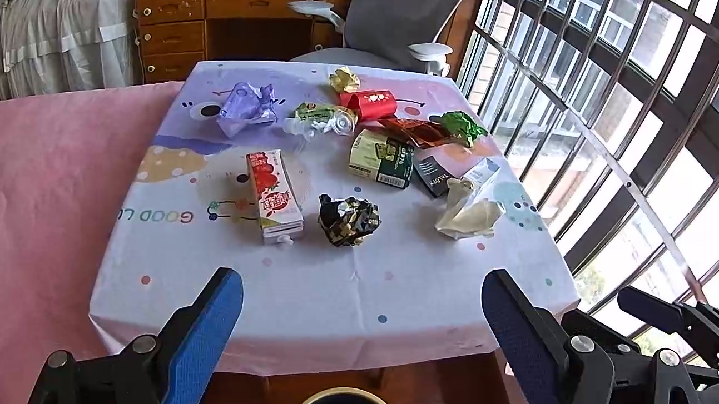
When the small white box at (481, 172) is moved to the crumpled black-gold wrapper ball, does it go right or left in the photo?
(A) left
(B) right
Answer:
A
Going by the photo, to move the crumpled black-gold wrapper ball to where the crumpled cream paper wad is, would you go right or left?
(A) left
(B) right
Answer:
B
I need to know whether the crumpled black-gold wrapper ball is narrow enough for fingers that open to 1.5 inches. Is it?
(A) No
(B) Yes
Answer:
A
